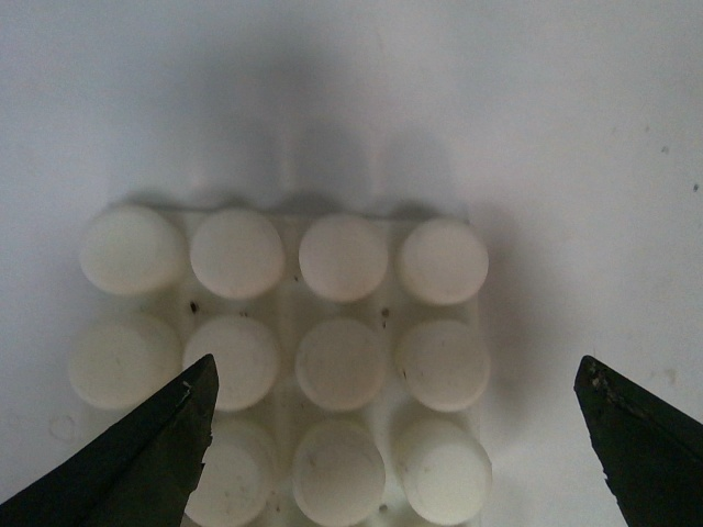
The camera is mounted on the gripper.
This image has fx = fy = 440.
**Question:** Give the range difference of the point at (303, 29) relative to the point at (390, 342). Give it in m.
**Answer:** 0.024 m

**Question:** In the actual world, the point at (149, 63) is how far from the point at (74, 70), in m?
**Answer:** 0.028 m

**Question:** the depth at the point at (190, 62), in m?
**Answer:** 0.167 m

